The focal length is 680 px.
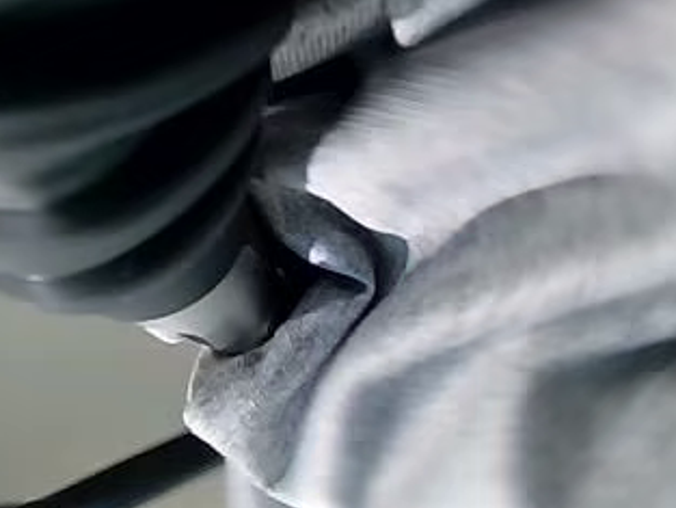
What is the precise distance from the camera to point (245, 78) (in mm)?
71

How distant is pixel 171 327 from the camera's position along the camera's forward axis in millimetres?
92

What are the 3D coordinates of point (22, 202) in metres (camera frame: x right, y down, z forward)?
(-0.030, -0.005, 0.066)

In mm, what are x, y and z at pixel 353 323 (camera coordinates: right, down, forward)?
(2, 10, 96)

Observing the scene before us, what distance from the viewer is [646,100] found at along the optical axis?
0.240 feet

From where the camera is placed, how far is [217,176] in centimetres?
7.3

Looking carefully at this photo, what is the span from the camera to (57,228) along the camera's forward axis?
0.224 feet

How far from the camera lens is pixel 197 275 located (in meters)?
0.080

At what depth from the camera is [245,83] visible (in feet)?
0.232

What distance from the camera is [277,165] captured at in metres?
0.081

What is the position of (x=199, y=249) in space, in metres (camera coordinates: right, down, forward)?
(-0.015, -0.001, 0.077)

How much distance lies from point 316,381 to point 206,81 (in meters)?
0.051

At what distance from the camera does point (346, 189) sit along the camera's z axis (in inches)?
3.24
